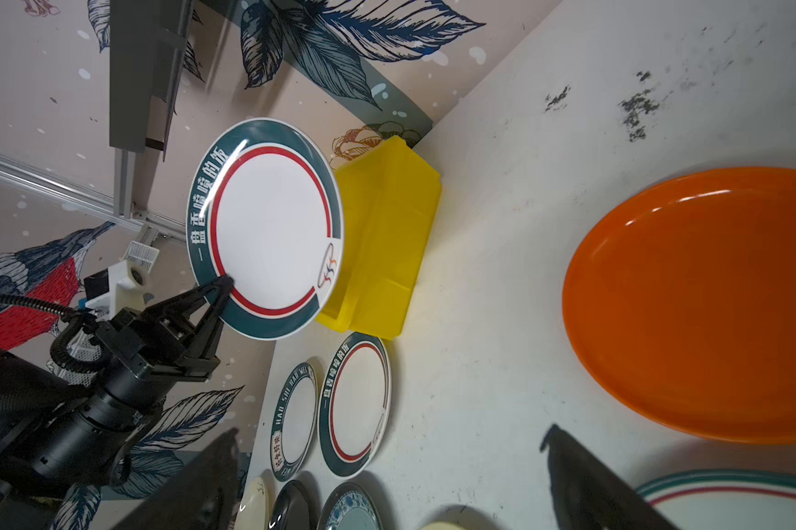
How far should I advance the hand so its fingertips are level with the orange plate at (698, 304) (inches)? 3.9 inches
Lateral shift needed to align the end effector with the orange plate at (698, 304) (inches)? 7.6 inches to the right
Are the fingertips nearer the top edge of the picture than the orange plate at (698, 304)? no
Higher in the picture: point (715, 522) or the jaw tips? the jaw tips
